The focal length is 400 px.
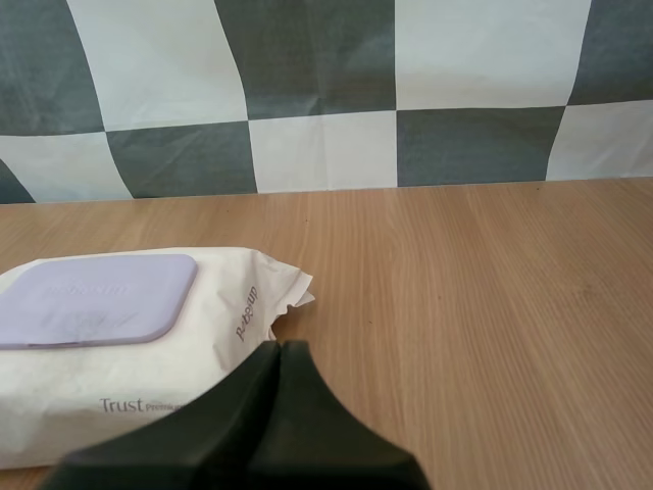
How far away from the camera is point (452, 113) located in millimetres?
386

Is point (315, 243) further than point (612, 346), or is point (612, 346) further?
point (315, 243)

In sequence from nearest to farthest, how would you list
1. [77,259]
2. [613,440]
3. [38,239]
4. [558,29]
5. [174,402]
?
[174,402], [613,440], [77,259], [558,29], [38,239]

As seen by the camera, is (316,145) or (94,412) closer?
(94,412)

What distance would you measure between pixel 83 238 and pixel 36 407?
265 millimetres

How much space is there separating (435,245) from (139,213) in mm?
315

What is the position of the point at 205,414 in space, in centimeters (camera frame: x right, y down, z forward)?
(-2.1, 2.9, 6.8)

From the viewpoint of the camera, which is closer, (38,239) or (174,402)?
(174,402)

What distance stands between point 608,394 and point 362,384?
0.458 ft

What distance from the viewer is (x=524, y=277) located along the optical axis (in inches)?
12.00

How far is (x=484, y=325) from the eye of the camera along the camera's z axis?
27.0cm

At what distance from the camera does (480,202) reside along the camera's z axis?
1.297 ft

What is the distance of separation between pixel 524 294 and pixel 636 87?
0.744ft

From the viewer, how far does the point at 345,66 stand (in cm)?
37.0

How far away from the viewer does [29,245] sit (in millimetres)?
398

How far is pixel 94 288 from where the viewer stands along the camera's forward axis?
21.8cm

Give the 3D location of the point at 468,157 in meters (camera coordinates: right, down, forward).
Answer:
(0.146, -0.095, 0.411)

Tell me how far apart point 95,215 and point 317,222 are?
253mm

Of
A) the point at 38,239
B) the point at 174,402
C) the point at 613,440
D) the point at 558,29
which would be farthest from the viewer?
the point at 38,239

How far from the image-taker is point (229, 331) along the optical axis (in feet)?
0.652

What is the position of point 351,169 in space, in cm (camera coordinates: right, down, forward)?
(2.4, -8.6, 43.0)

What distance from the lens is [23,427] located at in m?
0.181

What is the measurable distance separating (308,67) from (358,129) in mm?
78
